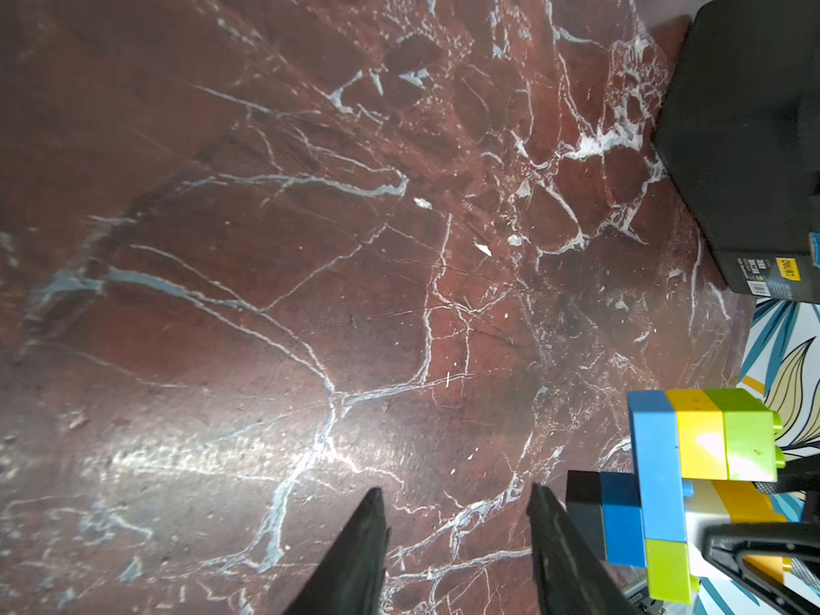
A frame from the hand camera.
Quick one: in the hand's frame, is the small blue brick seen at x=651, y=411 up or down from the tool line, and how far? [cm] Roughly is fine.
Shift 3cm down.
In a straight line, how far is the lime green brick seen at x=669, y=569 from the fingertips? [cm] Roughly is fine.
It's 15cm.
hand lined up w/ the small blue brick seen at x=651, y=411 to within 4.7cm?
No.
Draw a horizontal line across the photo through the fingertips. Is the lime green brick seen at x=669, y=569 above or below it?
In the photo, the lime green brick seen at x=669, y=569 is below the fingertips.
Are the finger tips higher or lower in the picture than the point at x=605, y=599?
In the picture, the finger tips appear higher than the point at x=605, y=599.
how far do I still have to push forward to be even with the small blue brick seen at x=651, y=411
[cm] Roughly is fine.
7cm from the fingertips.
